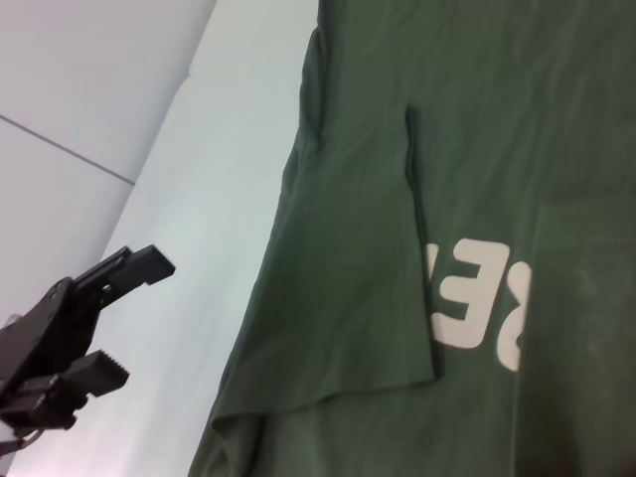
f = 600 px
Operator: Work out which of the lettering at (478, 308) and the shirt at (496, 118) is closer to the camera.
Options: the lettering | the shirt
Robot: the lettering
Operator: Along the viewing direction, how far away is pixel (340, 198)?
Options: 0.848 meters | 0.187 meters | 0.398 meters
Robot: 0.398 meters
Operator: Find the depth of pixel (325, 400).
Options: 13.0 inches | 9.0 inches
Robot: 13.0 inches
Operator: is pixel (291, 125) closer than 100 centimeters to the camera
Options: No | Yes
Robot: Yes
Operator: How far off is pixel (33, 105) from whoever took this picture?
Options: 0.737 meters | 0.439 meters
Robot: 0.737 meters
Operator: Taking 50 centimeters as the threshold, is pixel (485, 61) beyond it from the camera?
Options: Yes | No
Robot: No
